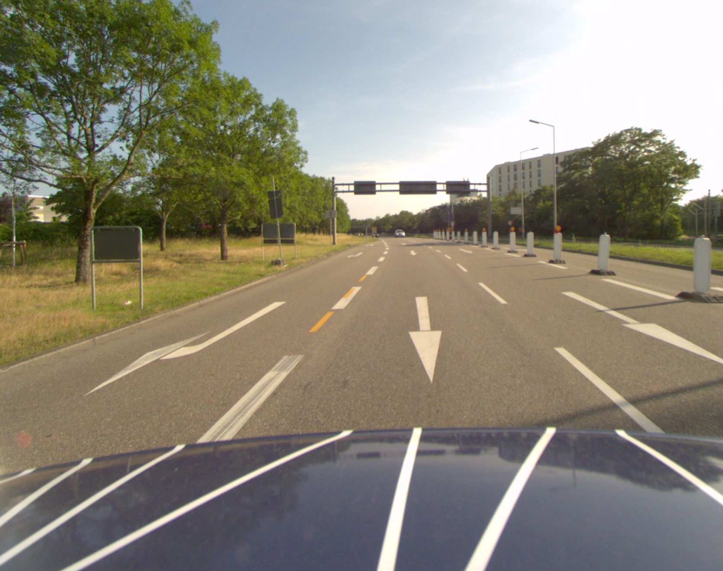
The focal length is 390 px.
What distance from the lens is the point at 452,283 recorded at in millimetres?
11575

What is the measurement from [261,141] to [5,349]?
1737 cm

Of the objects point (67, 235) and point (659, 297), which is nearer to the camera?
point (659, 297)

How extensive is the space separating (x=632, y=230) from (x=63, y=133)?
45.9m

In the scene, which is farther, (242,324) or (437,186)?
(437,186)

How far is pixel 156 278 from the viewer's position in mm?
16400

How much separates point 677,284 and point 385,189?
35715 mm

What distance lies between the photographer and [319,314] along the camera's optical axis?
843cm

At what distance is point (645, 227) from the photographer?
36.2 meters

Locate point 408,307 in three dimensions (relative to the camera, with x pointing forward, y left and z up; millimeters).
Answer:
(8495, -1063, -444)

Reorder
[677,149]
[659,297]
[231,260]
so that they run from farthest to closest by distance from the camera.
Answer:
[677,149] → [231,260] → [659,297]

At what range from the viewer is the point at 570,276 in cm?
1158

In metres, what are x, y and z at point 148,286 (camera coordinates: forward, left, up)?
(13.42, 6.42, 0.06)

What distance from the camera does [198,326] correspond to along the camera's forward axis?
8.19 m

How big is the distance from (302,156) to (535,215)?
51300 mm

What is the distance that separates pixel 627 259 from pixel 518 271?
516 cm

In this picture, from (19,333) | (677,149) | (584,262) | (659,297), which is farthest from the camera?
(677,149)

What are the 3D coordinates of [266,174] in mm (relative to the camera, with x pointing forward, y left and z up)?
(22138, 5042, 6198)

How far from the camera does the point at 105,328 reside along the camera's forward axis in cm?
780

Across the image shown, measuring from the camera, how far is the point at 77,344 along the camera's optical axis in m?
6.84

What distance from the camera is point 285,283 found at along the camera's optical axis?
1391 centimetres

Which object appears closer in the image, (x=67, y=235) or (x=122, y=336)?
(x=122, y=336)

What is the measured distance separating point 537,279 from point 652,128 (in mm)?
44623
